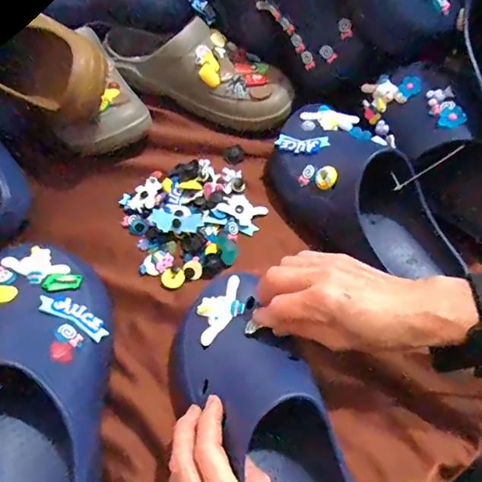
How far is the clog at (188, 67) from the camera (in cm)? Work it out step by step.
Endpoints: (107, 31), (291, 111)
Actual span ≈ 27.2 cm
Apparent span = √((291 − 107)² + (111 − 31)²) = 201 px
Focal length ≈ 420 px
Distance from the camera = focal length × actual span ÷ apparent span = 420 × 27.2 ÷ 201 = 56.8 cm
